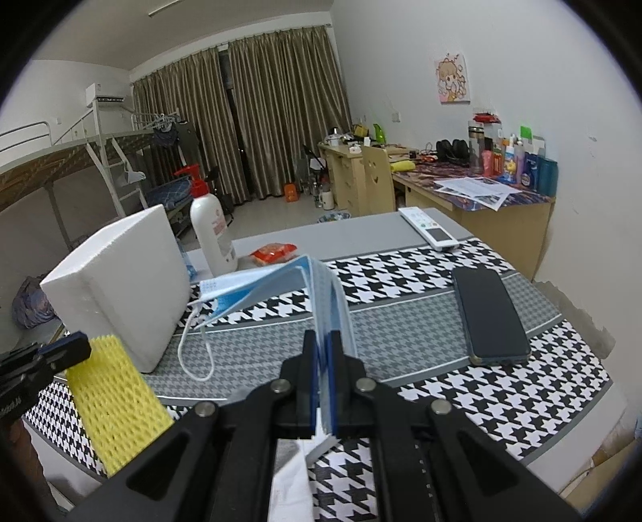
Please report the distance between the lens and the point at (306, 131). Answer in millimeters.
3256 mm.

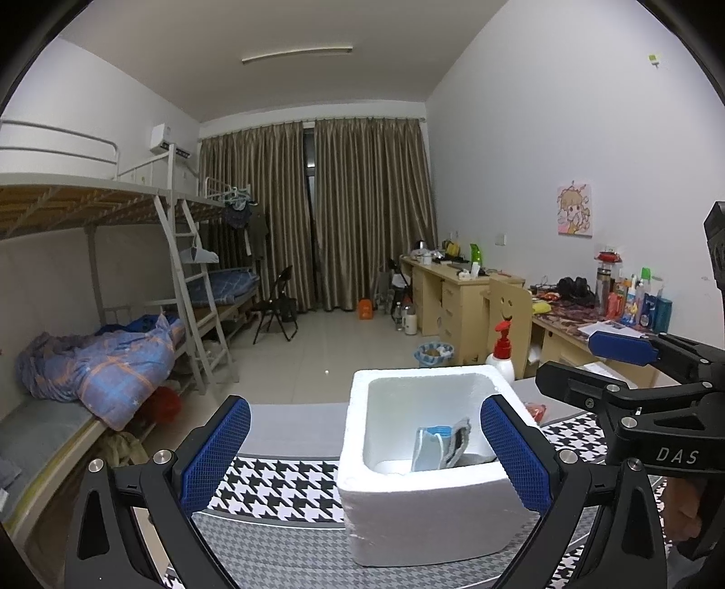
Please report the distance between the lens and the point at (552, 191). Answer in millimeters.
1371 mm.

